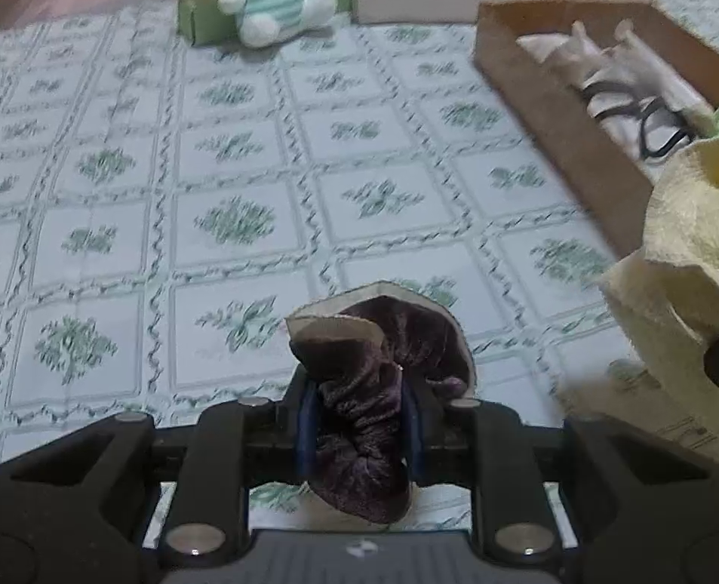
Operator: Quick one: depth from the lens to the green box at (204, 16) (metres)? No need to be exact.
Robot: 0.53 metres
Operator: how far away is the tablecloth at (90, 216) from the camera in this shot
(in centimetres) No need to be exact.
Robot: 36 centimetres
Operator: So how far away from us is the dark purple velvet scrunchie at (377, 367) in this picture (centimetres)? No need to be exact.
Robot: 14 centimetres
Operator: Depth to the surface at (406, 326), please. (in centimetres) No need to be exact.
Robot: 16 centimetres
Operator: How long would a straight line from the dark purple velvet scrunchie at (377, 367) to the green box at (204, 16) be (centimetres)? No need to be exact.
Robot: 52 centimetres
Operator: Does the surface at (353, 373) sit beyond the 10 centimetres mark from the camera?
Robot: yes
